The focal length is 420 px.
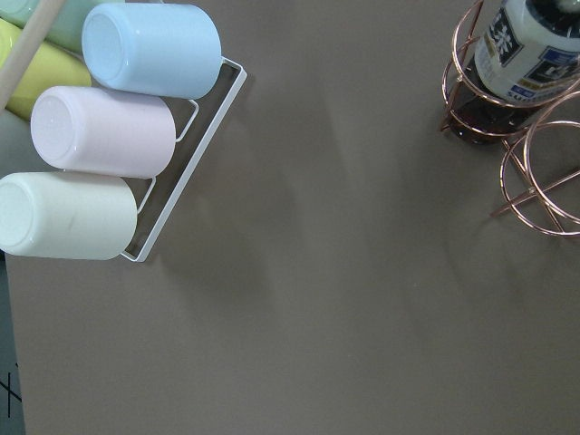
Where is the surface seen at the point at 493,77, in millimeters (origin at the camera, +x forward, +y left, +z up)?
(266, -128, 90)

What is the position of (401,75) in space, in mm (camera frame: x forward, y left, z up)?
(406, -106, 139)

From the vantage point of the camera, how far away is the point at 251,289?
41.1 centimetres

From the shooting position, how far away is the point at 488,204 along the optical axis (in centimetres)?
37.5

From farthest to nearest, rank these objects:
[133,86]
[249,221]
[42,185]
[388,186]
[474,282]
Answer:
1. [249,221]
2. [388,186]
3. [474,282]
4. [133,86]
5. [42,185]

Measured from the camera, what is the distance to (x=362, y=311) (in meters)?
0.386

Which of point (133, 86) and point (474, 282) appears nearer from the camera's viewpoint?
point (133, 86)

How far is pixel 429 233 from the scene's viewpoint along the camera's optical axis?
15.03 inches

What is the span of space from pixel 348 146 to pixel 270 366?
22.3cm

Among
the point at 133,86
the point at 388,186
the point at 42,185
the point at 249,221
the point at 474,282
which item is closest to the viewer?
the point at 42,185

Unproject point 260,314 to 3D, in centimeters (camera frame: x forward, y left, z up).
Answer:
(40.6, 2.9, -9.1)

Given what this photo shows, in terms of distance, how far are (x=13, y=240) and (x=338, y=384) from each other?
28.5cm

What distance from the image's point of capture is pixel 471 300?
367 millimetres

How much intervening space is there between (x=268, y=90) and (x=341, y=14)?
106mm

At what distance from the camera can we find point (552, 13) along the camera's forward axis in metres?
0.204

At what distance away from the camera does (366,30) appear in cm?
41.9

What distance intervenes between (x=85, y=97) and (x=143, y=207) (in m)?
0.167

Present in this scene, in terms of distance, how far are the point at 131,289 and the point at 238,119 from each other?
20.9 centimetres

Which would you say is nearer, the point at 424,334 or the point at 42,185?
the point at 42,185

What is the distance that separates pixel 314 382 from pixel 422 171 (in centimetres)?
21.8

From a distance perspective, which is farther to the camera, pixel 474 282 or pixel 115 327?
pixel 115 327

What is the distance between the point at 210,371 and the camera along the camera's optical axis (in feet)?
1.343

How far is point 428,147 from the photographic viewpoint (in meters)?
0.392
